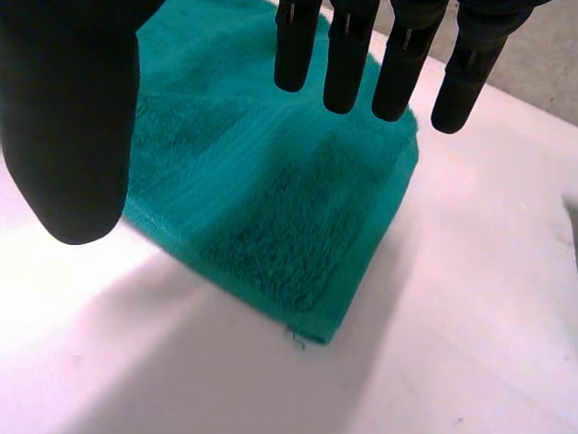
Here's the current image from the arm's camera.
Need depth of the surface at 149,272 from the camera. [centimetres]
About 16.5 centimetres
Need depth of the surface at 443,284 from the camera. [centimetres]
About 20.5 centimetres
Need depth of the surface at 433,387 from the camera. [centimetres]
About 16.5 centimetres
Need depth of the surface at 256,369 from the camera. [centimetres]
About 15.0 centimetres
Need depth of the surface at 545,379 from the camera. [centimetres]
About 18.3 centimetres
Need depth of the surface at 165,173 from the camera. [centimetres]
About 20.6 centimetres
